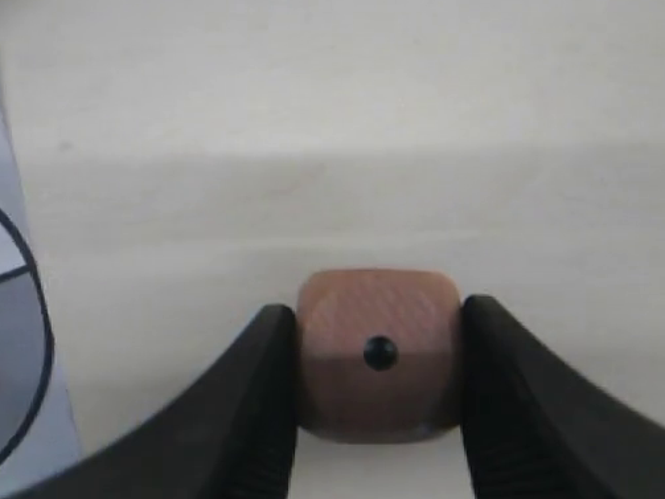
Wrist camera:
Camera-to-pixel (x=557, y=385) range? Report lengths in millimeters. 84 millimeters
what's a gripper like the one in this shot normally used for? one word Grasping
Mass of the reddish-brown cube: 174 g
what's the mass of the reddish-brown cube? The reddish-brown cube has a mass of 174 g.
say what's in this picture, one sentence A reddish-brown cube with a single black dot, like a die, sits between two dark gripper fingers above a pale beige surface, with a curved black line at the left edge.
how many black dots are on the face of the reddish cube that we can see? just one
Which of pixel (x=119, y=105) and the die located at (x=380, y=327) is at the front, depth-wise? the die located at (x=380, y=327)
